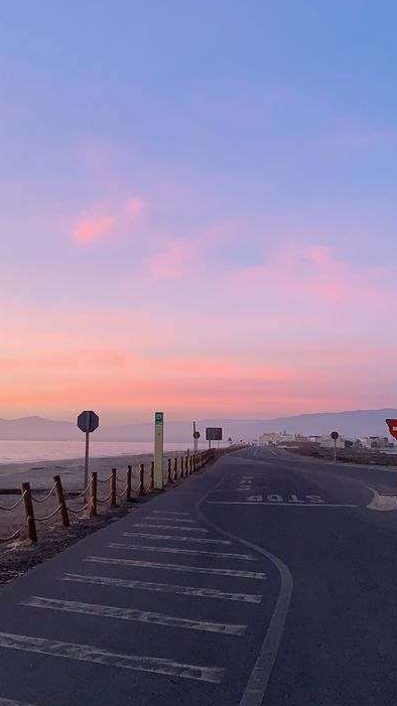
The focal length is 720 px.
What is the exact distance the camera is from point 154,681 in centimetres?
618

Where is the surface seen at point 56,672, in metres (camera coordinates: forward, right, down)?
(6.36, -1.26, 2.85)

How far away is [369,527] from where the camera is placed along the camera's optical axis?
17393 millimetres

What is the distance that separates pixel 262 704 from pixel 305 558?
719 centimetres

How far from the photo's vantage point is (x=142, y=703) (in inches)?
223

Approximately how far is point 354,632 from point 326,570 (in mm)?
3772

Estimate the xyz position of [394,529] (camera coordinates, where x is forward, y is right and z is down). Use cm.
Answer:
(1694, 453, 413)

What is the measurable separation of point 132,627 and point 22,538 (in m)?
8.39

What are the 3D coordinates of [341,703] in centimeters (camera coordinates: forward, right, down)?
(574, 112, 277)

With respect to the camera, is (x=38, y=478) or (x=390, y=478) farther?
(x=38, y=478)

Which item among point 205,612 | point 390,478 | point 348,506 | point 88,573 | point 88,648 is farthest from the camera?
point 390,478

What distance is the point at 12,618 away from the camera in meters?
8.26

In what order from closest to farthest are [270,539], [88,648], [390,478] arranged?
[88,648] → [270,539] → [390,478]

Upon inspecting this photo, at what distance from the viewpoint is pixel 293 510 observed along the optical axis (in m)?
21.7

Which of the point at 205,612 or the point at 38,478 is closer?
the point at 205,612

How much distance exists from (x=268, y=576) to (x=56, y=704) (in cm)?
585

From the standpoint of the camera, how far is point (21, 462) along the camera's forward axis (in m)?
71.5

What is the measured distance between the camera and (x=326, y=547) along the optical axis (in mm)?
14079

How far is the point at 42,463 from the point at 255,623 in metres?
63.5

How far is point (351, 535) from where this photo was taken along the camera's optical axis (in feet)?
52.3

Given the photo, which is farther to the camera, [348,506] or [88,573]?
[348,506]

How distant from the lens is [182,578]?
10.7 metres

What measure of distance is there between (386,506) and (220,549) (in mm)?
10035
